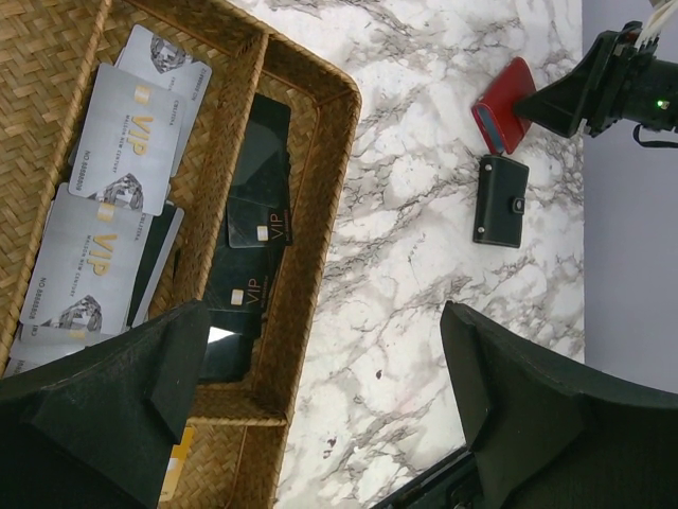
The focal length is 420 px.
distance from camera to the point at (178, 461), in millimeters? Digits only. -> 303
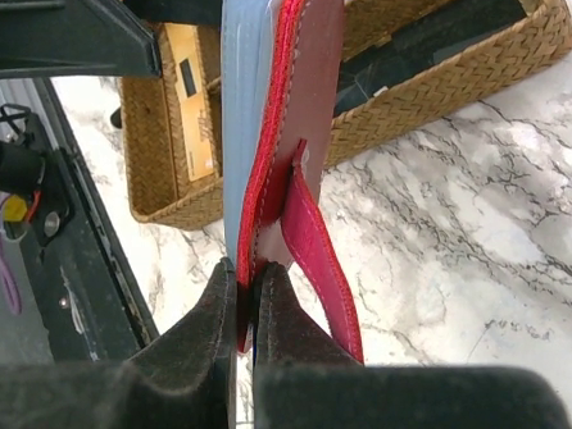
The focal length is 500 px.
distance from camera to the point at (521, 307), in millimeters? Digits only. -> 309
